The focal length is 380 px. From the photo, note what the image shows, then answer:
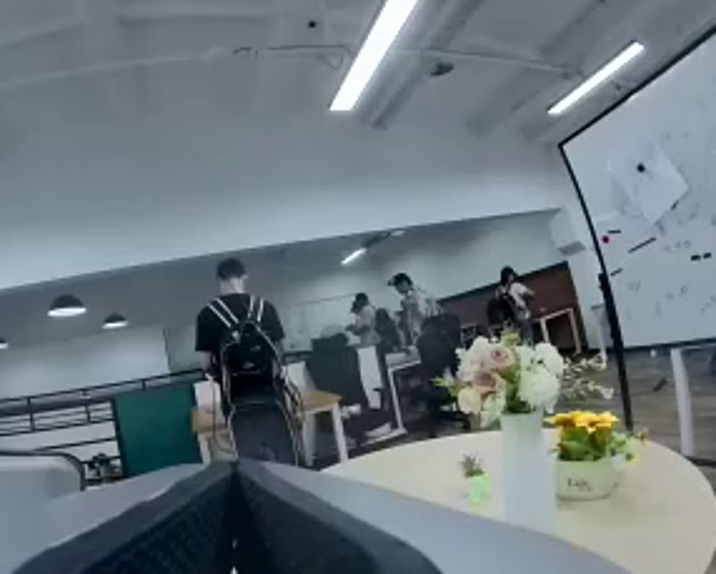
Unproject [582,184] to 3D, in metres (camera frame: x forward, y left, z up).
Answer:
(1.520, -0.940, 0.406)

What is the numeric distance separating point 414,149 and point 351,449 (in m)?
3.230

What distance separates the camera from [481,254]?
5.472m

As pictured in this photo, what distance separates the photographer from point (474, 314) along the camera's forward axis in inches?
210.77

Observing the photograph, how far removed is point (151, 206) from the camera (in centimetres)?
298.5

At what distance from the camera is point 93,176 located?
2.791 m

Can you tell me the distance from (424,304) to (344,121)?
7.055 ft

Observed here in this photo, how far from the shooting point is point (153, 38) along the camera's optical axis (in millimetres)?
2306

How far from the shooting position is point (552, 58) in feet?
11.751

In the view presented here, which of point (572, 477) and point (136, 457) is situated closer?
point (572, 477)

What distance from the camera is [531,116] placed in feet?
14.855

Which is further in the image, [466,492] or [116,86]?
[116,86]

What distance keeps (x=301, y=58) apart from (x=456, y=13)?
1363mm

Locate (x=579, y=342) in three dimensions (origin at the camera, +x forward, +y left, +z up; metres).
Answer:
(5.036, -2.999, -0.729)

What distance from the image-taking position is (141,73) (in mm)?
2560

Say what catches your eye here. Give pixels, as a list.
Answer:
- table (652, 512)

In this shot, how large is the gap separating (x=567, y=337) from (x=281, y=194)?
13.569ft

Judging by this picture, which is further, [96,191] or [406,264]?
[406,264]
